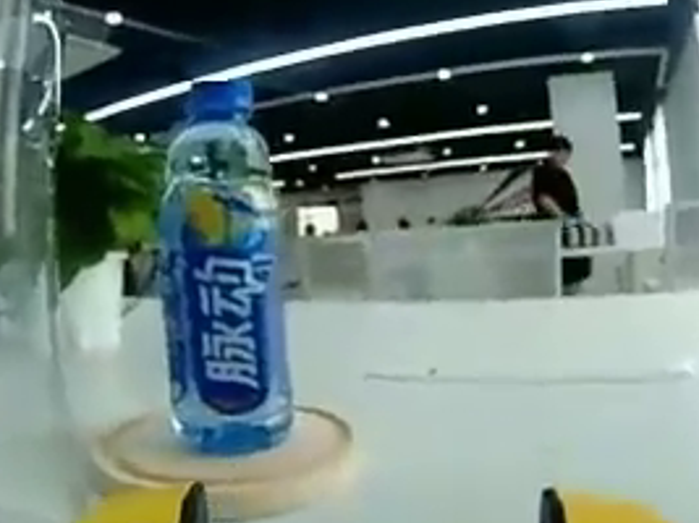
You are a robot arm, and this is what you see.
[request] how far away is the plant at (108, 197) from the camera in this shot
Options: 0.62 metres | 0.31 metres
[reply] 0.62 metres
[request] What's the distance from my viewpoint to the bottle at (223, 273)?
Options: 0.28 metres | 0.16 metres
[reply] 0.28 metres
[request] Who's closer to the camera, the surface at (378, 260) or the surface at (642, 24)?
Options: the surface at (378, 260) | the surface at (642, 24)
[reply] the surface at (378, 260)
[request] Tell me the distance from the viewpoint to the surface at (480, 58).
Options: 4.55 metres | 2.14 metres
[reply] 4.55 metres
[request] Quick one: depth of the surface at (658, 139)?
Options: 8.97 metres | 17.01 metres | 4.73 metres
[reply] 4.73 metres
